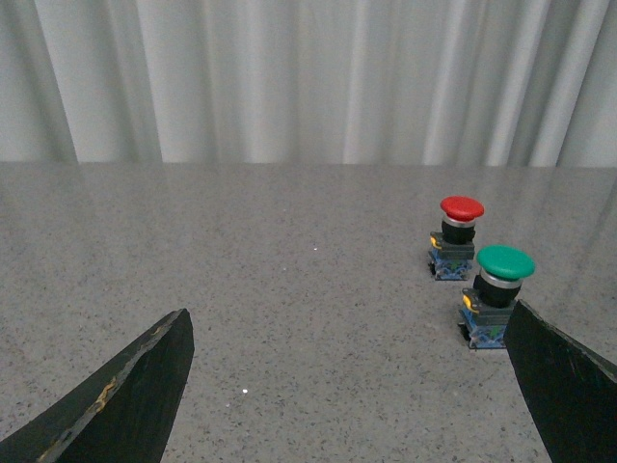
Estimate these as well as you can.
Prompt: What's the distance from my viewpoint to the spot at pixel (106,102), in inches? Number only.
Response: 25.1

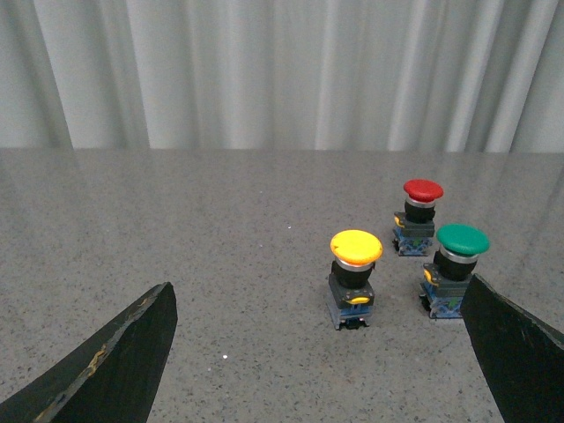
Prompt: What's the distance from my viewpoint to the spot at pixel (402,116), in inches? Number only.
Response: 25.7

